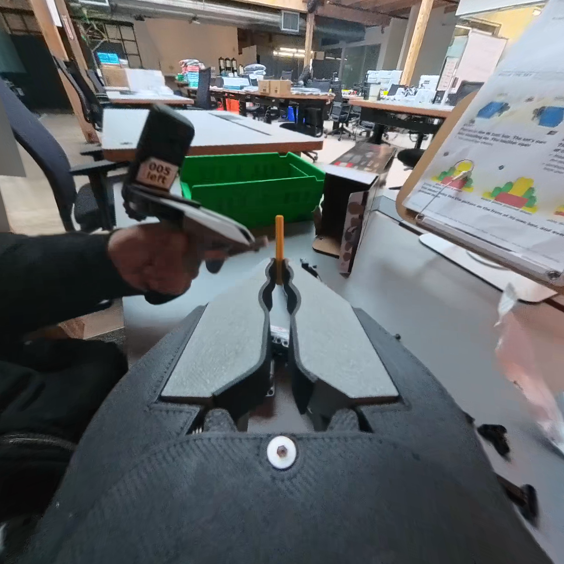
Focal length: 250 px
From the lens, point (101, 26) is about 494 centimeters away.
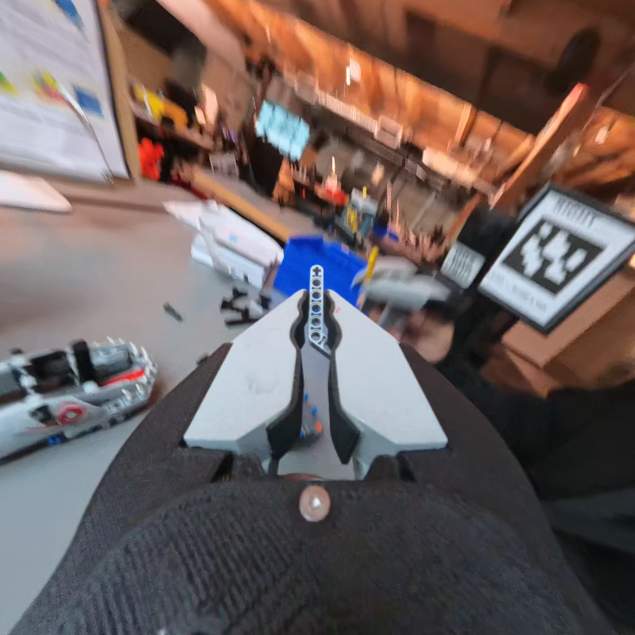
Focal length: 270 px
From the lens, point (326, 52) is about 491 centimeters away.
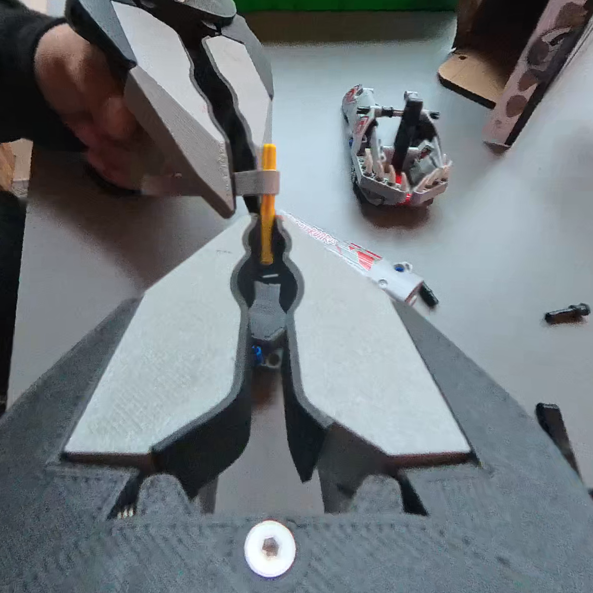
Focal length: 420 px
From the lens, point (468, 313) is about 25 centimeters away.
